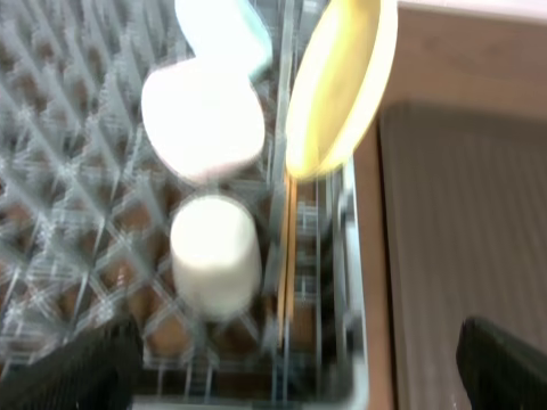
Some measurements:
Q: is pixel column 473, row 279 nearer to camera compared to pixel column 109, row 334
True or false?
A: False
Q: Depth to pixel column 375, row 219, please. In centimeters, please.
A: About 39.3 cm
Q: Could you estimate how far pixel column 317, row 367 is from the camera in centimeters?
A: About 30.5 cm
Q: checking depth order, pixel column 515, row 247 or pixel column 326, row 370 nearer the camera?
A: Pixel column 326, row 370
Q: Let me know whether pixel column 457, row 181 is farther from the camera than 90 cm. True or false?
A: False
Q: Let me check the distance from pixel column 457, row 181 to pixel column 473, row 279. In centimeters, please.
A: About 12.1 cm
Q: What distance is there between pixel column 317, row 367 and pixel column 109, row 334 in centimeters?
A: About 25.2 cm
